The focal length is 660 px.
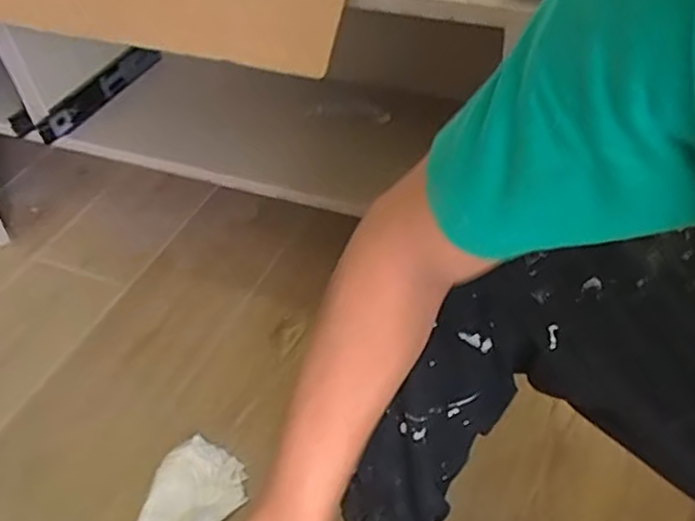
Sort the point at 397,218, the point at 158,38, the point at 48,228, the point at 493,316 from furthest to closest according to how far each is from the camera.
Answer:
the point at 48,228, the point at 158,38, the point at 493,316, the point at 397,218

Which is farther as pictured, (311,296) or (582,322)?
(311,296)

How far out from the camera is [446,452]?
586 mm

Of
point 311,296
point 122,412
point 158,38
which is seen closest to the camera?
point 158,38

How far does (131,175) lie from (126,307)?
28.9 cm

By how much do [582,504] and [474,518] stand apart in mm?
134

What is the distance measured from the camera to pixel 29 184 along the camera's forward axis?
4.192 ft

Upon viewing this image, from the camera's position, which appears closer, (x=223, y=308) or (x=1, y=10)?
(x=1, y=10)

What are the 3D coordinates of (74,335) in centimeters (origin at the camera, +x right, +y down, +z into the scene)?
(-41.7, 11.8, 104.0)

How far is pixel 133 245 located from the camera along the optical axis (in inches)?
46.41

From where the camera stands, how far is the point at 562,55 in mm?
260

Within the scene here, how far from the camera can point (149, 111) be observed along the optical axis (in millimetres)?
1042

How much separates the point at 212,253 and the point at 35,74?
369mm

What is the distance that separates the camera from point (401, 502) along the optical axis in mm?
586

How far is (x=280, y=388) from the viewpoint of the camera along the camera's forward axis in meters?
0.938

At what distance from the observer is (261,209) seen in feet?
3.993

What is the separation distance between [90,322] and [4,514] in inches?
12.56

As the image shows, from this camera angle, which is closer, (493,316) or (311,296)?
(493,316)

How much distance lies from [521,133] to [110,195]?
1.066m

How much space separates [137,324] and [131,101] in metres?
0.346

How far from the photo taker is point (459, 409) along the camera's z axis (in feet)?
1.825

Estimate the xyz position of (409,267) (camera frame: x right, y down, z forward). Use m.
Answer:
(0.039, 0.006, 0.408)

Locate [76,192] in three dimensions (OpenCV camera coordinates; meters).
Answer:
(-0.487, -0.119, 1.246)
